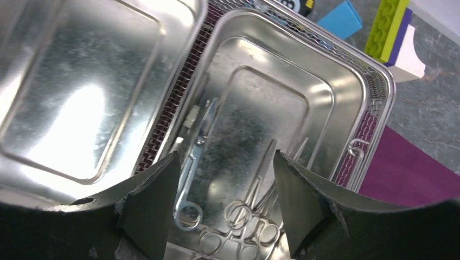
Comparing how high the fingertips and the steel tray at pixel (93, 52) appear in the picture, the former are lower.
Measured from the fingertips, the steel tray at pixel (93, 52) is 16.8cm away.
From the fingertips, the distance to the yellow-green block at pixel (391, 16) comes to 24.9cm.
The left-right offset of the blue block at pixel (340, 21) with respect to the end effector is 11.6cm right.
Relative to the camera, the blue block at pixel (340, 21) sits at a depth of 23.7cm.
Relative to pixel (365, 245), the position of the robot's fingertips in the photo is higher.
